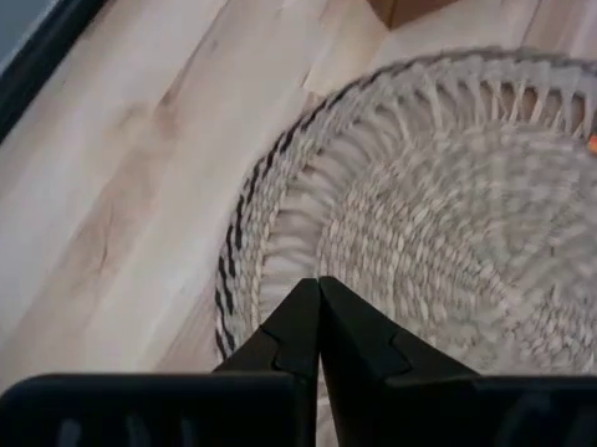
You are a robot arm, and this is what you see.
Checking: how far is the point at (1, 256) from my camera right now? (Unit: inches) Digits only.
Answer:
10.6
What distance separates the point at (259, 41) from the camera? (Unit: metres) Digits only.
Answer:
0.317
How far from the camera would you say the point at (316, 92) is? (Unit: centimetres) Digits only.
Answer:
30.2
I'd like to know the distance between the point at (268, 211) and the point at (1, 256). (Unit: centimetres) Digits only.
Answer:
18.8
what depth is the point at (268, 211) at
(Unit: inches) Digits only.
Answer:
10.6
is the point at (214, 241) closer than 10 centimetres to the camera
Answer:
no
